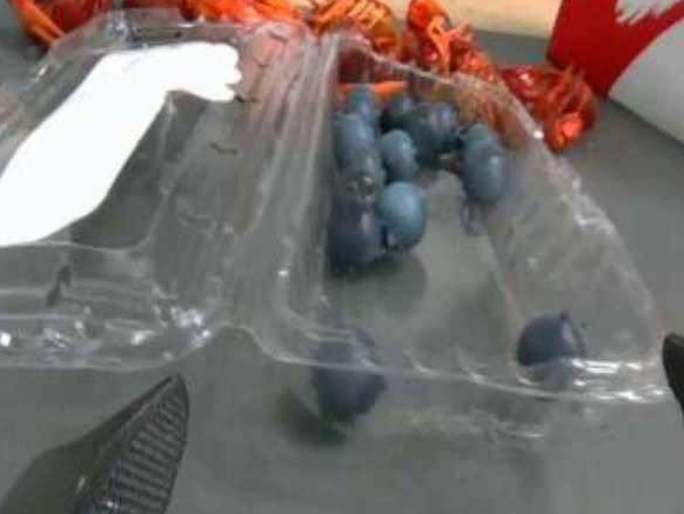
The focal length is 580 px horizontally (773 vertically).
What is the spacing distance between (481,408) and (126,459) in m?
0.104

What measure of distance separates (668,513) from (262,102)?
16.5 cm

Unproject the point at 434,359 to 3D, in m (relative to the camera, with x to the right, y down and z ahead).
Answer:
(0.029, 0.024, 0.177)

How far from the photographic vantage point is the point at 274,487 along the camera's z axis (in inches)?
5.21

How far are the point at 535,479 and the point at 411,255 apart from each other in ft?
0.285

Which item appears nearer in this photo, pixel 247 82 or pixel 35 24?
pixel 247 82

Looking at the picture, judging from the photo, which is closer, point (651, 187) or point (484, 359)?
point (484, 359)

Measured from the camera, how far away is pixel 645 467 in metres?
0.163

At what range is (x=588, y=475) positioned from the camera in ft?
0.512

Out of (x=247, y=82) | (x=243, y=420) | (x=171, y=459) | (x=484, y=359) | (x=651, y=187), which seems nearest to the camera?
(x=171, y=459)

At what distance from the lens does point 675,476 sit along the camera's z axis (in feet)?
0.537

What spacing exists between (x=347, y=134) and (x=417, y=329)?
0.076 metres

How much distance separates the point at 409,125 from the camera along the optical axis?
265 mm

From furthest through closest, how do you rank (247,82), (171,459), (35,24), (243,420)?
(35,24), (247,82), (243,420), (171,459)

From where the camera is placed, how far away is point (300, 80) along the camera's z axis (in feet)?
0.764

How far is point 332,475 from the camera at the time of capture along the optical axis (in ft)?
0.455

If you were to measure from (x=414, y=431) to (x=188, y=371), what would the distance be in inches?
2.46

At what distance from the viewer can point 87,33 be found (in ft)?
0.870

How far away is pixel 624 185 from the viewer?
33.2cm

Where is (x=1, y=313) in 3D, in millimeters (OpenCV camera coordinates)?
(-87, 11, 150)

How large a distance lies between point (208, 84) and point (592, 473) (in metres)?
0.160

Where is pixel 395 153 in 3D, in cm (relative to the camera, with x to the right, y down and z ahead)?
(2.2, -3.1, 23.1)

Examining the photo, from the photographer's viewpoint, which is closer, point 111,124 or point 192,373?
point 192,373
